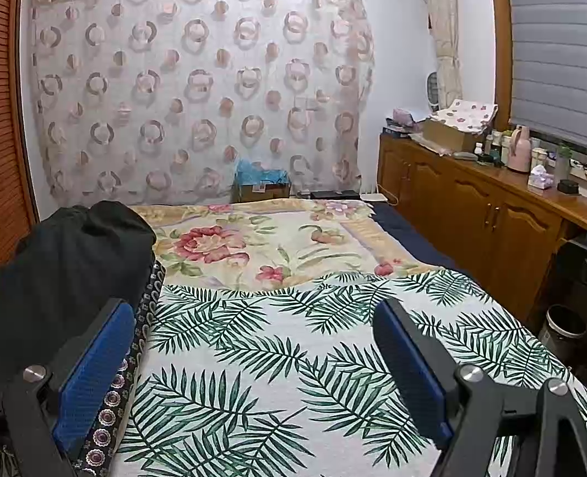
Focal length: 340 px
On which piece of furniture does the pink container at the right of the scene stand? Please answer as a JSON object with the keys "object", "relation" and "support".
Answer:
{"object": "pink container", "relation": "on", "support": "wooden cabinet"}
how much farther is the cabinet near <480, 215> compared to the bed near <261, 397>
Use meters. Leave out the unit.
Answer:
1.19
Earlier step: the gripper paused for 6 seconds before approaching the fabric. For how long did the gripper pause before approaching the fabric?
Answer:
6 seconds
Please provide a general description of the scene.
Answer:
The photo shows an indoor living space, with a broad surface covered in leaf-printed and floral fabrics. A dark cloth lies at the left, and various household items are gathered at the right. Two gripper fingers with blue pads are visible in the foreground.
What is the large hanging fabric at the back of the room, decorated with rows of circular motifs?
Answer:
A patterned curtain
